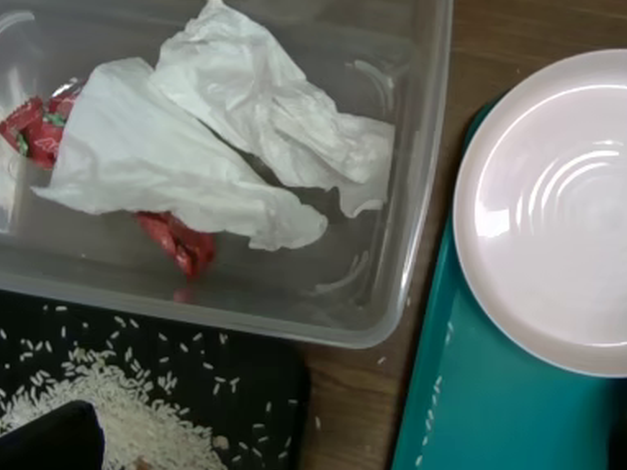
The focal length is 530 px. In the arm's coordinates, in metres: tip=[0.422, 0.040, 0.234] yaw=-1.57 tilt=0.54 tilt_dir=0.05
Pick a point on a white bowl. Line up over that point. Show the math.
White bowl: at (621, 192)
Spot straight below the gripper: (363, 349)
Gap right in the image ≈ 0.155 m
Gap up in the image ≈ 0.087 m
Image right, in the arm's axes = (cos(yaw), sin(yaw)) = (cos(-1.57), sin(-1.57)) = (0.001, -1.000)
Image up, in the arm's axes = (-sin(yaw), cos(yaw)) = (1.000, 0.001)
Move = gap right × image right + gap up × image up = 0.155 × (0.001, -1.000) + 0.087 × (1.000, 0.001) = (0.087, -0.155) m
New position = tip + move = (0.422, 0.040) + (0.087, -0.155) = (0.509, -0.115) m
Length of the move = √(0.087² + (-0.155)²) = 0.178 m
Already lined up (within 0.02 m)? 0.178 ≥ 0.02, so no
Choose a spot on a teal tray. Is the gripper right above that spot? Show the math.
Teal tray: at (505, 465)
Spot straight below the gripper: (363, 349)
Gap right in the image ≈ 0.086 m
Gap up in the image ≈ -0.080 m
Image right, in the arm's axes = (cos(yaw), sin(yaw)) = (cos(-1.57), sin(-1.57)) = (0.001, -1.000)
Image up, in the arm's axes = (-sin(yaw), cos(yaw)) = (1.000, 0.001)
Move = gap right × image right + gap up × image up = 0.086 × (0.001, -1.000) + (-0.080) × (1.000, 0.001) = (-0.080, -0.086) m
New position = tip + move = (0.422, 0.040) + (-0.080, -0.086) = (0.342, -0.046) m
Length of the move = √((-0.080)² + (-0.086)²) = 0.117 m
Lined up (within 0.02 m)? 0.117 ≥ 0.02, so no
